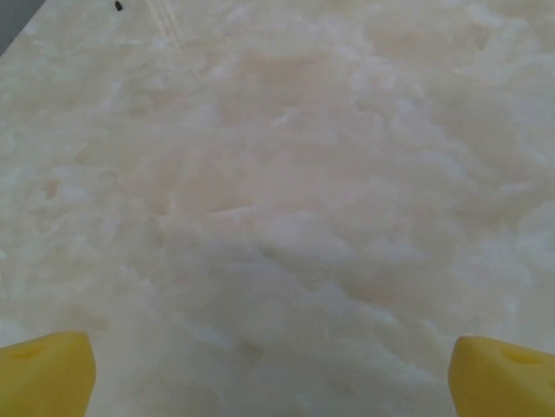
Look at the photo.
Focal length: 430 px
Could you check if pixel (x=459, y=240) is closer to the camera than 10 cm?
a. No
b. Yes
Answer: a
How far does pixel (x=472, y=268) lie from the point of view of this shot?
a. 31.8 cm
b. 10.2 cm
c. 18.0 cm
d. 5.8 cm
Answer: c
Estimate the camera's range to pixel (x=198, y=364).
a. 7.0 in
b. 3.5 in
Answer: a
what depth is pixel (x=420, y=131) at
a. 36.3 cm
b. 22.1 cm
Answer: b
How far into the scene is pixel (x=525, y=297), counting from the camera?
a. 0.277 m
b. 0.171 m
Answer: b
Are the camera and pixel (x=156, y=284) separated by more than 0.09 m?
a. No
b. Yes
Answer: b
